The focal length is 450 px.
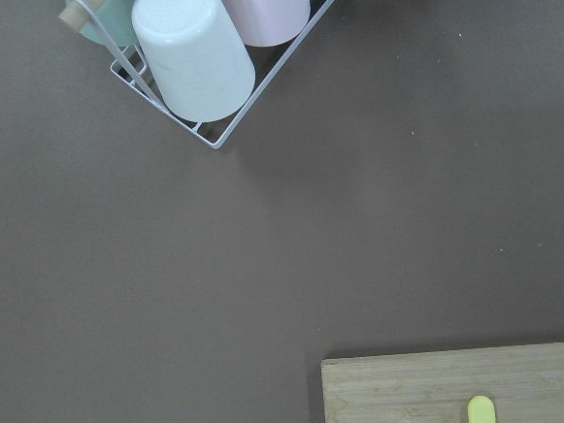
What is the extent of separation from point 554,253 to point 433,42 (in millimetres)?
230

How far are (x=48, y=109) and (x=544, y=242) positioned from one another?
1.609ft

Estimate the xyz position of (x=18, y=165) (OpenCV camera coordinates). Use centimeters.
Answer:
(-25.7, -4.5, 44.1)

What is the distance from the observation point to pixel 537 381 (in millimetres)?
378

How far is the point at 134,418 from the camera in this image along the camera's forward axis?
1.325 ft

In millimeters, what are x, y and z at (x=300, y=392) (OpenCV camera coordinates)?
(16, 161, 401)

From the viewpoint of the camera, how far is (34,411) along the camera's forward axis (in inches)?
16.06

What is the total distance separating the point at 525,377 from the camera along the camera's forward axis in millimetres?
379

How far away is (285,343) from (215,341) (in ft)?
0.212

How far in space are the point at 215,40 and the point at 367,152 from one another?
0.632ft

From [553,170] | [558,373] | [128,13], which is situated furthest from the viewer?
[553,170]

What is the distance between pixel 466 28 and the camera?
0.443m

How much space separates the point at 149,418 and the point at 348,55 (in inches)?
15.27

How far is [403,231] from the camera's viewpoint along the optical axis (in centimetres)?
41.8

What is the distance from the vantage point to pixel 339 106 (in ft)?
1.434

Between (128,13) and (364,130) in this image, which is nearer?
(128,13)

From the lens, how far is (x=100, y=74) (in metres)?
0.451

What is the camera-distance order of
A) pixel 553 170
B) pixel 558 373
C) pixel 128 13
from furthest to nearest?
1. pixel 553 170
2. pixel 558 373
3. pixel 128 13

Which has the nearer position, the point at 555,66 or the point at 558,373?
the point at 558,373

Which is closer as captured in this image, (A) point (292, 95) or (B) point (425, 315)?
(B) point (425, 315)

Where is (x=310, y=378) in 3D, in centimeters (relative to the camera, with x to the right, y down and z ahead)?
(2.5, 15.0, 40.3)

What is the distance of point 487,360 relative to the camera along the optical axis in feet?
1.256

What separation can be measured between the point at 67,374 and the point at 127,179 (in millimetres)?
187
